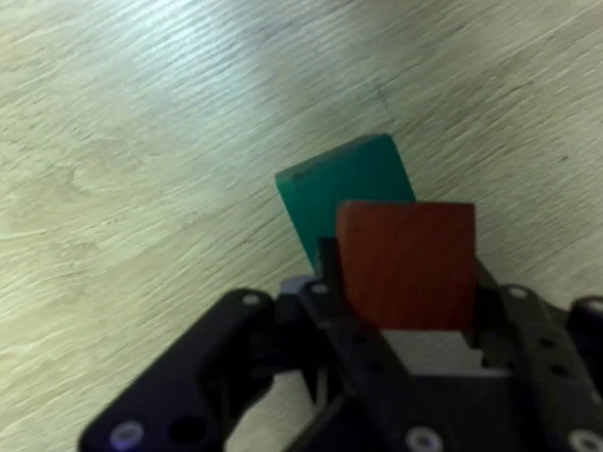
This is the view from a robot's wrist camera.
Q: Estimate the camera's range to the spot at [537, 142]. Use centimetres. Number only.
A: 23.2
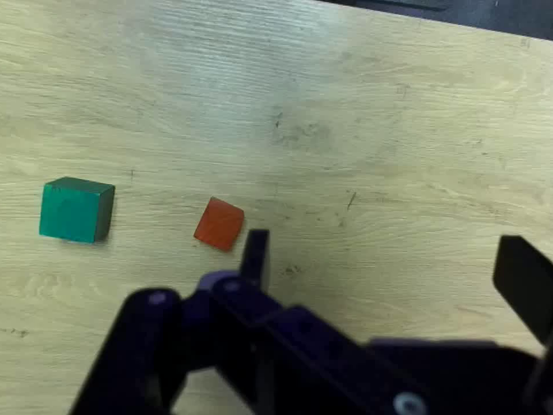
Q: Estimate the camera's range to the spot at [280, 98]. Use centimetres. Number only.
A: 44.3
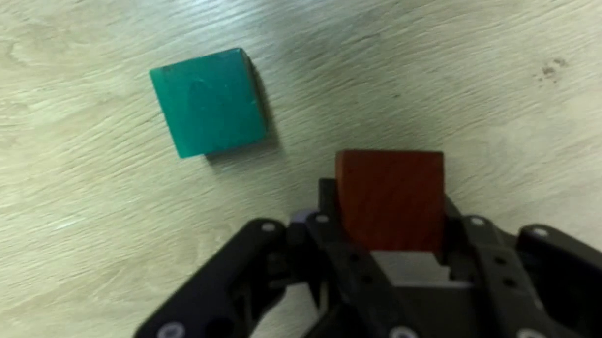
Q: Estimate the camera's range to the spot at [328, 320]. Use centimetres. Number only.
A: 8.5
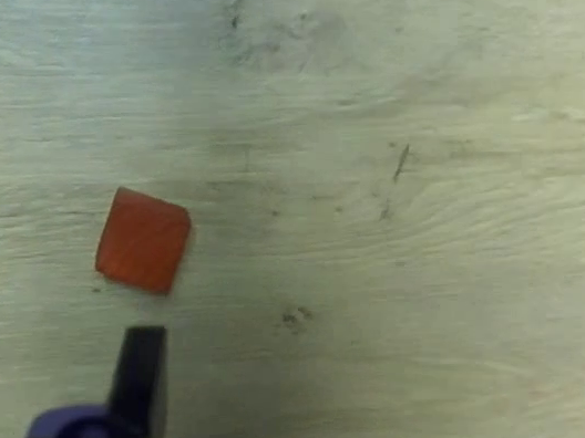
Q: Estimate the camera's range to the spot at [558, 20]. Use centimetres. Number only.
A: 45.9
